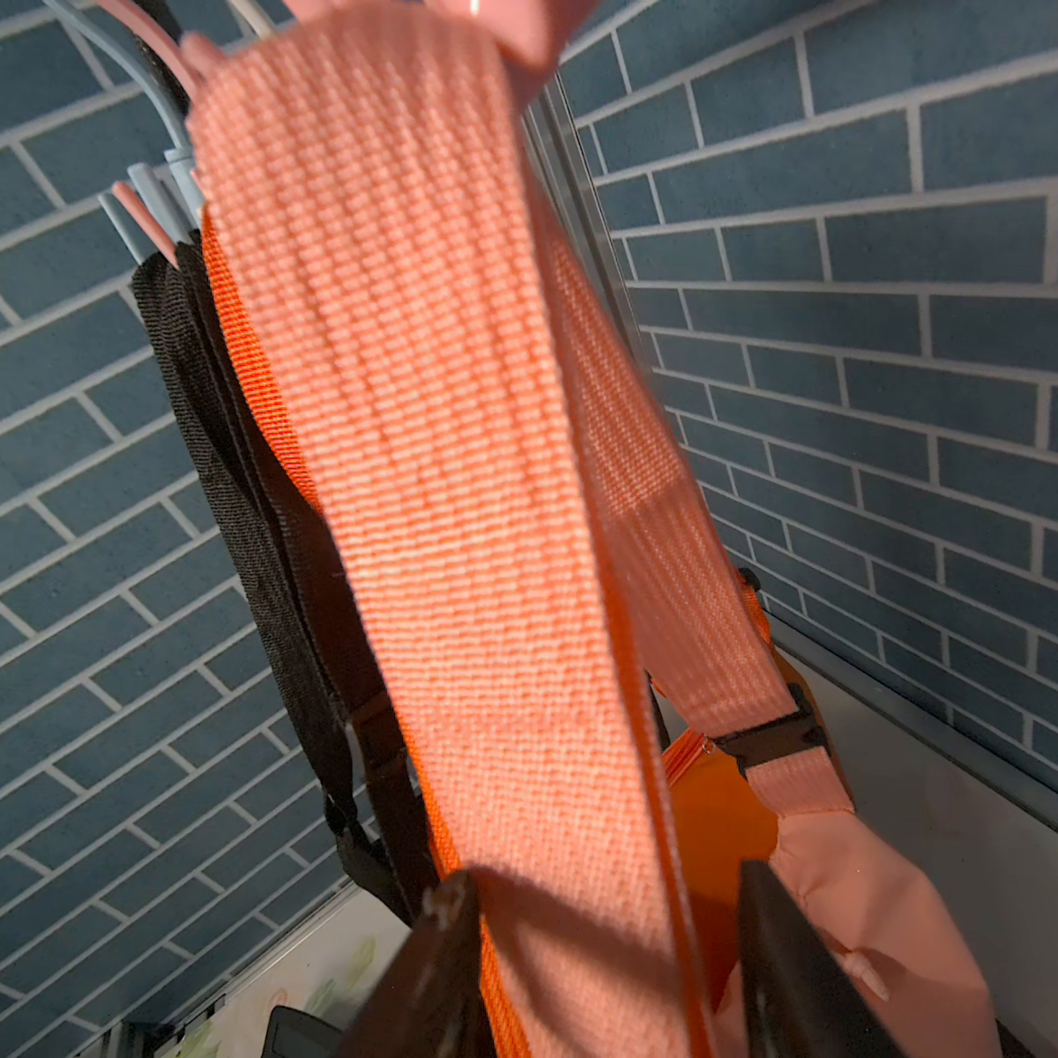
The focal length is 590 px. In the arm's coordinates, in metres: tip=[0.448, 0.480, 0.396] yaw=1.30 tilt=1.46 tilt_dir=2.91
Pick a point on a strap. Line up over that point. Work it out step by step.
Strap: pixel (450, 458)
Going straight down, the gripper lands at: (596, 887)
Gap right in the image ≈ 0.006 m (as if seen from straight overhead; perspective puts the point's pixel left of the landing spot)
Gap up in the image ≈ 0.009 m
Image right, in the arm's axes = (cos(yaw), sin(yaw)) = (cos(1.30), sin(1.30)) = (0.267, 0.964)
Image up, in the arm's axes = (-sin(yaw), cos(yaw)) = (-0.964, 0.267)
Move = gap right × image right + gap up × image up = 0.006 × (0.267, 0.964) + 0.009 × (-0.964, 0.267) = (-0.007, 0.008) m
New position = tip + move = (0.448, 0.480) + (-0.007, 0.008) = (0.441, 0.488) m
Length of the move = √((-0.007)² + 0.008²) = 0.011 m
Lined up already (within 0.02 m)? 0.011 < 0.02, so yes
